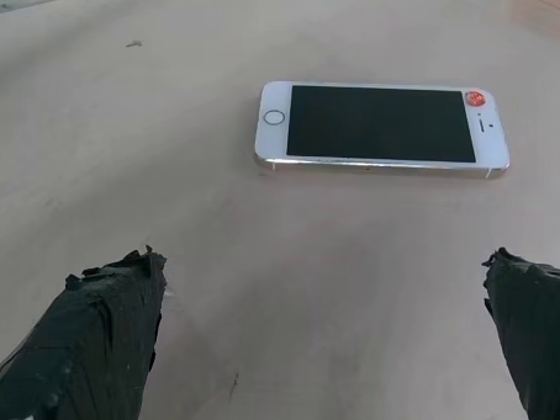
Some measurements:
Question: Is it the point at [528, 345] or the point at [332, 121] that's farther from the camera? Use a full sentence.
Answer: Depth comparison of the point at [528, 345] and the point at [332, 121]: the farther is the point at [332, 121].

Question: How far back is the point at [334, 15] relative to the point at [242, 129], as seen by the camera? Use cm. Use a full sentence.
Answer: With the point at [242, 129] set to zero depth, the point at [334, 15] sits at 5.5 centimeters.

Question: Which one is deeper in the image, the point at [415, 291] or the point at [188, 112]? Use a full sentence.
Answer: Of the point at [188, 112] and the point at [415, 291], the one with the larger depth is the point at [188, 112].

